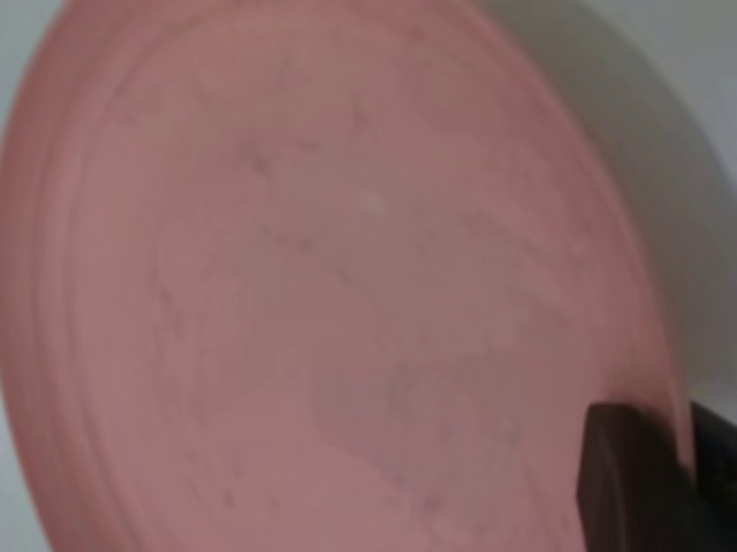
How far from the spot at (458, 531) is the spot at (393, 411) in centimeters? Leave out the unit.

2.6

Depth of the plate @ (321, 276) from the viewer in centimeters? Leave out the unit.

14.5

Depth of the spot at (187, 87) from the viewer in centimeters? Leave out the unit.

15.8

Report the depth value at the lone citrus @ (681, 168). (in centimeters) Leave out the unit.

not visible

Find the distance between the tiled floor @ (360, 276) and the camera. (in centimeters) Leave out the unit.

not in view

